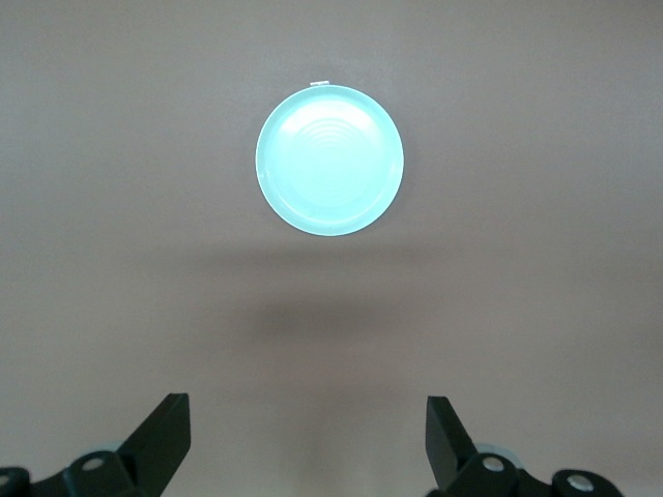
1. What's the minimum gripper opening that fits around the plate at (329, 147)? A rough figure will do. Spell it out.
Nineteen centimetres.
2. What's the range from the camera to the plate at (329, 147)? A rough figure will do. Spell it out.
Fifty-one centimetres.
